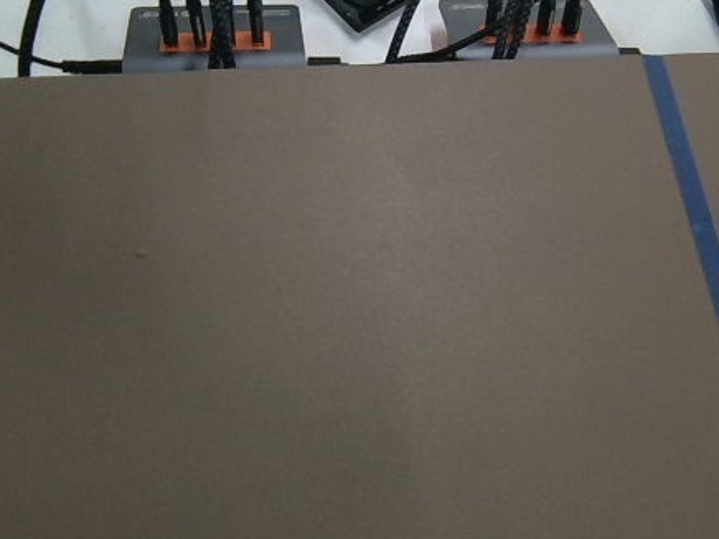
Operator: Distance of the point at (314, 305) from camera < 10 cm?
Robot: no
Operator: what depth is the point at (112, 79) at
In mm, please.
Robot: 305
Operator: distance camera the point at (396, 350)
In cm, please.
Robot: 27.0
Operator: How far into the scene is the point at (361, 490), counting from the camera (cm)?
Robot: 25.0
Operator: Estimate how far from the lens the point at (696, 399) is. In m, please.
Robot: 0.271
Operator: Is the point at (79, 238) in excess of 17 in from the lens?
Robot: no
